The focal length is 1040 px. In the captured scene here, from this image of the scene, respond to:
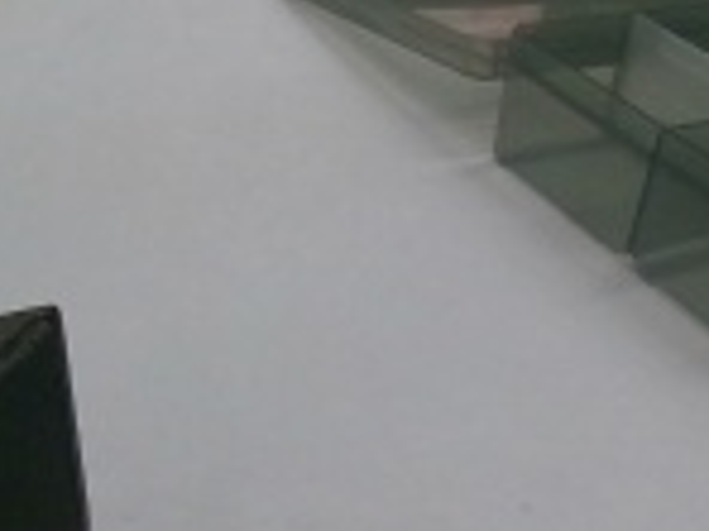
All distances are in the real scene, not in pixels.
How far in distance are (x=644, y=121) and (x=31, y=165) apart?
0.16 meters

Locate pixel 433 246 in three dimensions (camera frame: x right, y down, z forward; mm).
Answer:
(21, -5, 273)

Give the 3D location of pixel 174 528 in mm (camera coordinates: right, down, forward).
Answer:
(-32, 47, 188)

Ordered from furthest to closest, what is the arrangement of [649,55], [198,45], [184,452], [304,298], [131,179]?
[198,45] → [649,55] → [131,179] → [304,298] → [184,452]

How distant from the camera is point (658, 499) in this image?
8.01 inches

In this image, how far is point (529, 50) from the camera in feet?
0.94

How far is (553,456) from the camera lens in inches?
8.33

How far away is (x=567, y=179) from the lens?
11.29 inches

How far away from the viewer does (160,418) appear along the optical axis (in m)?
0.21

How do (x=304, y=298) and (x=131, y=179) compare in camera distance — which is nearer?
(x=304, y=298)

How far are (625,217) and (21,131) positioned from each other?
16.7cm

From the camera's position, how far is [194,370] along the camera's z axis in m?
0.22

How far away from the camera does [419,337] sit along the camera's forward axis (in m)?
0.24

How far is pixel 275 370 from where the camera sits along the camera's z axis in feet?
0.74

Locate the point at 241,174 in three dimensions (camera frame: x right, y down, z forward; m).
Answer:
(-0.030, -0.025, 0.294)

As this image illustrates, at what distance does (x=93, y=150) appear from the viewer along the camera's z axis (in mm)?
297

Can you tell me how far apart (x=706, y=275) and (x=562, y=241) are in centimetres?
4.5

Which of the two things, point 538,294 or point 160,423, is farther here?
point 538,294

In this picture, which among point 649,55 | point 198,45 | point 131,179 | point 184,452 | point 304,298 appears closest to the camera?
point 184,452

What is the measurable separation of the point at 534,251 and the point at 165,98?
0.13 metres

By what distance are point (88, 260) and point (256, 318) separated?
43mm

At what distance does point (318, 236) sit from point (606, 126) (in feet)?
0.26

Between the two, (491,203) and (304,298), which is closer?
(304,298)
